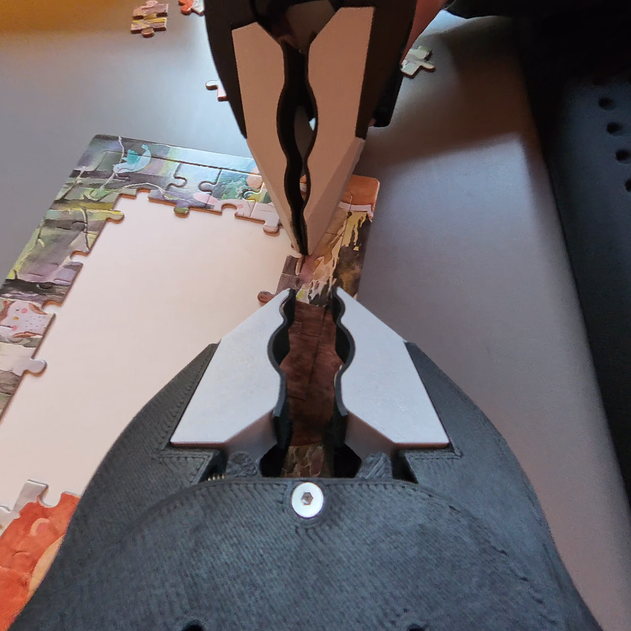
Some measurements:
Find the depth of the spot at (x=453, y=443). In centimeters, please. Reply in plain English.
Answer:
The depth of the spot at (x=453, y=443) is 6.3 centimeters.
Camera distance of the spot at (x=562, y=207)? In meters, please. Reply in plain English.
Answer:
In camera coordinates, the spot at (x=562, y=207) has a depth of 0.168 meters.
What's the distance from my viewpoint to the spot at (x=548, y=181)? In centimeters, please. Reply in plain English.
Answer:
The spot at (x=548, y=181) has a depth from the camera of 17.9 centimeters.
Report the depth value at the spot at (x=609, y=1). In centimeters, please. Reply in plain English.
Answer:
Seen from the camera, the spot at (x=609, y=1) lies at a depth of 18.5 centimeters.
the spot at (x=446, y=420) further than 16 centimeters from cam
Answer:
No.
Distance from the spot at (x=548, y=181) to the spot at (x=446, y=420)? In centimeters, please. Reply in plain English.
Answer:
The real-world distance between the spot at (x=446, y=420) and the spot at (x=548, y=181) is approximately 20.3 centimeters.
